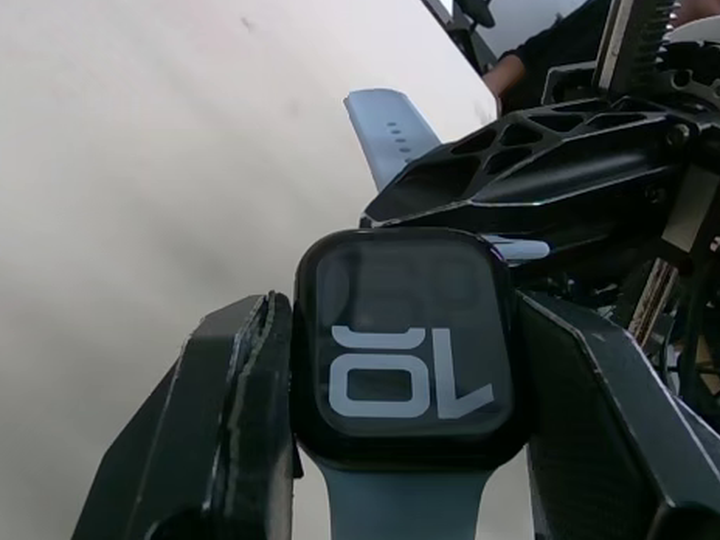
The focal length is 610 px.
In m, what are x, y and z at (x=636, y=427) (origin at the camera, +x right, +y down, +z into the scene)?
(0.028, 0.016, 0.062)

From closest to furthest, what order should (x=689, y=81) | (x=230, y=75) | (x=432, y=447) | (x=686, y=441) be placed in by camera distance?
(x=686, y=441) → (x=432, y=447) → (x=689, y=81) → (x=230, y=75)

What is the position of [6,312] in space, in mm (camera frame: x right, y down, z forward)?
(-82, 10, 140)

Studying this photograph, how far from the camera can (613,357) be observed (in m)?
0.071

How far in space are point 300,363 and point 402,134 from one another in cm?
8.2

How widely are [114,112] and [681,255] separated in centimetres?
16.8

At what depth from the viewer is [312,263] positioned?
0.099 m

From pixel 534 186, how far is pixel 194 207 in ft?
0.423

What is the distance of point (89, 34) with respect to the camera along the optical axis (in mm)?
202

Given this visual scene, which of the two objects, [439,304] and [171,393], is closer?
[171,393]

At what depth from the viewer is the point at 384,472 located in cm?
8.4

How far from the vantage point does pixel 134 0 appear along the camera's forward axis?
0.227 meters

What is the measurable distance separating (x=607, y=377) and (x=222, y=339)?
45 mm

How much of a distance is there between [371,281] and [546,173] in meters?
0.037

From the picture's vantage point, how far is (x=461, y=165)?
11.0 centimetres

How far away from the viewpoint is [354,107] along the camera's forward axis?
6.83 inches

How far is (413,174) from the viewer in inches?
4.36

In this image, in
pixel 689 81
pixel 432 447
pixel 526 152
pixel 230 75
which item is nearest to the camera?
pixel 432 447

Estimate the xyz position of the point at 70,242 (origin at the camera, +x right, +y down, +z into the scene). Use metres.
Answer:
(-0.077, -0.007, 0.161)

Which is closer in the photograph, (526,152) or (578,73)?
(526,152)

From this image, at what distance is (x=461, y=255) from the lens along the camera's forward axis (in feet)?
0.324

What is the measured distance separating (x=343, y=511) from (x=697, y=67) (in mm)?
129
